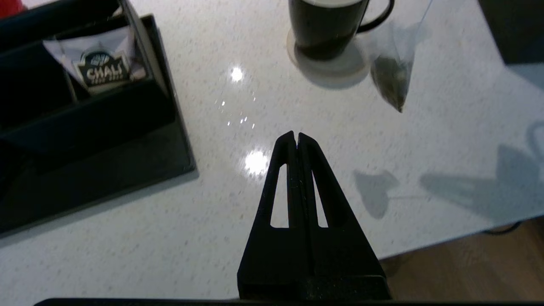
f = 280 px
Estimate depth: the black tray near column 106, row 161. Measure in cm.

31.8

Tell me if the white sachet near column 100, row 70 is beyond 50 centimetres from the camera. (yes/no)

no

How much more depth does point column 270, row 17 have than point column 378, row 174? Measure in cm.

8.7

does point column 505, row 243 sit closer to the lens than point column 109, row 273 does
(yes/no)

no

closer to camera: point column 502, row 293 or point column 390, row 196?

point column 390, row 196

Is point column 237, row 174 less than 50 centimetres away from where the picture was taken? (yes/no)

yes

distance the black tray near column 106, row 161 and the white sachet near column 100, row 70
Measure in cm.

10.2

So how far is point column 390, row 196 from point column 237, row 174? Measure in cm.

16.9

